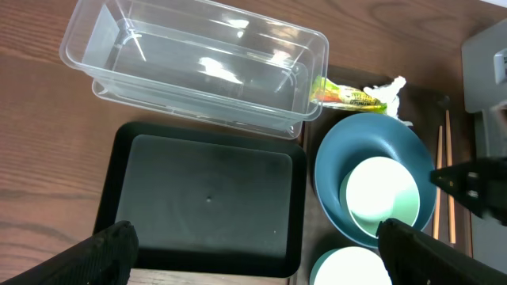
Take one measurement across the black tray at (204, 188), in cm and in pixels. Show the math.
True span ~ 28.8 cm
Opposite edges: (103, 190), (303, 216)
Apparent span = sqrt((303 - 103)**2 + (216 - 190)**2) = 202 px
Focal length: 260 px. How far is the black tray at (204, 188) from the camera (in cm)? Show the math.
Distance = focal length * true span / apparent span = 260 * 28.8 / 202 = 37.1 cm
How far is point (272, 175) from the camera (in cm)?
40.5
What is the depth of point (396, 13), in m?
0.521
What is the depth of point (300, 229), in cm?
38.6
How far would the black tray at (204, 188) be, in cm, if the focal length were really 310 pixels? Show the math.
Distance = focal length * true span / apparent span = 310 * 28.8 / 202 = 44.2 cm
